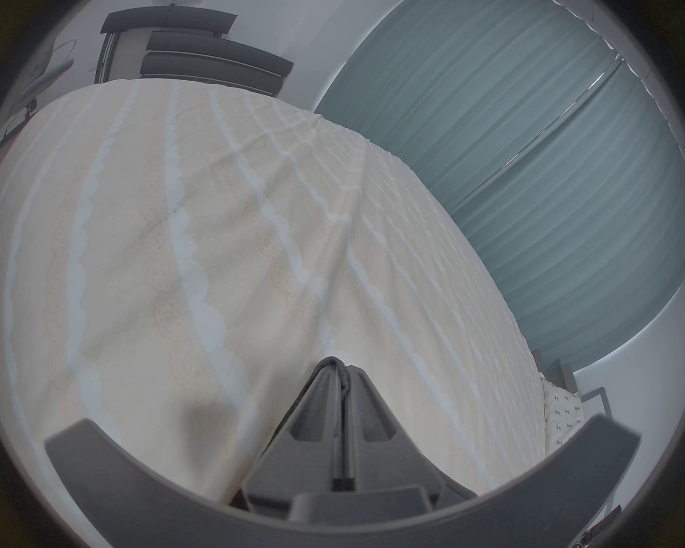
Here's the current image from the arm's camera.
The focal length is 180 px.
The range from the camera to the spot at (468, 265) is 536mm.
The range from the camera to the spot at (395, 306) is 192mm.
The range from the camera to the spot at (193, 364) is 72mm.
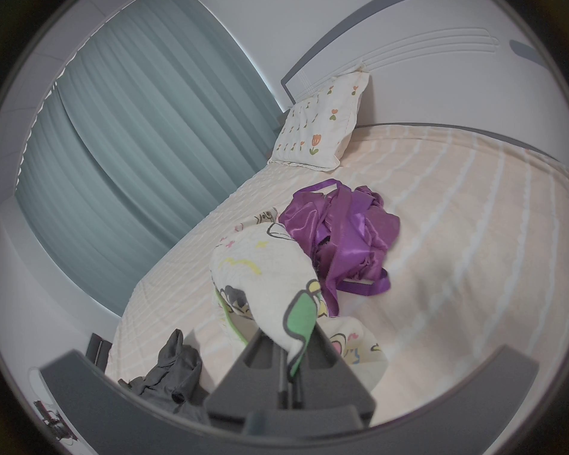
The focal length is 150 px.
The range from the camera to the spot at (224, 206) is 922mm.
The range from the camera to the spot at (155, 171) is 1040mm.
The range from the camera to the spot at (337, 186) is 389mm.
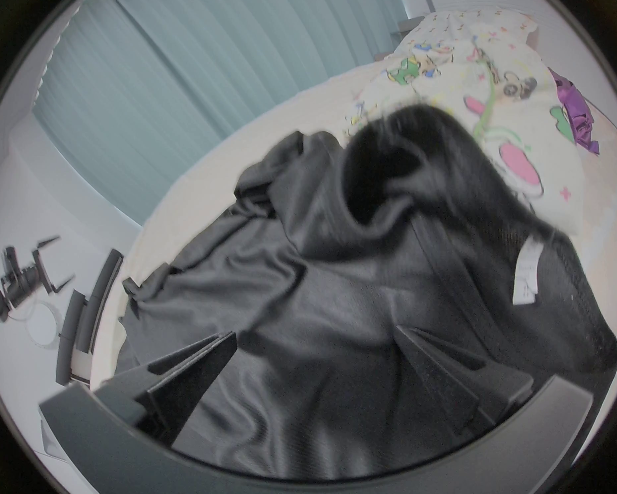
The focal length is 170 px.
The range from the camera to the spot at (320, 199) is 103mm.
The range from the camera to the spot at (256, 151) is 329mm.
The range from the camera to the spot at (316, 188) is 112mm.
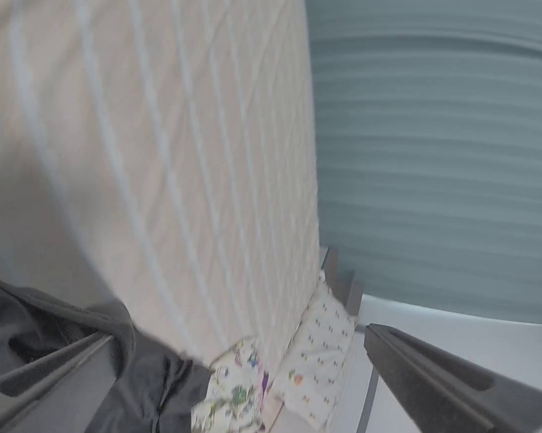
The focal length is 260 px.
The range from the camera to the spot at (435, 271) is 1493mm.
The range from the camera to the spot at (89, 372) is 59mm.
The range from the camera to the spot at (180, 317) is 412mm.
